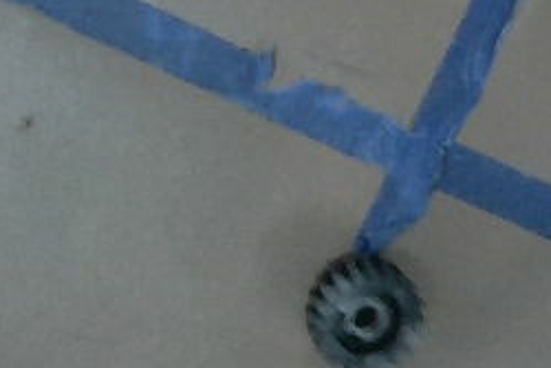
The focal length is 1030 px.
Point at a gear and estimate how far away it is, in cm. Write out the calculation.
Pixel: (366, 305)
Edge pixels: (321, 273), (402, 354)
Apparent size = sqrt((402 - 321)^2 + (354 - 273)^2) = 115 px
True size ≈ 2.2 cm
Depth = focal length * true size / apparent size = 1030 * 2.2 / 115 = 19.7 cm
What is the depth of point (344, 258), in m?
0.200
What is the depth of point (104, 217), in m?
0.195
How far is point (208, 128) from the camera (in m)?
0.193
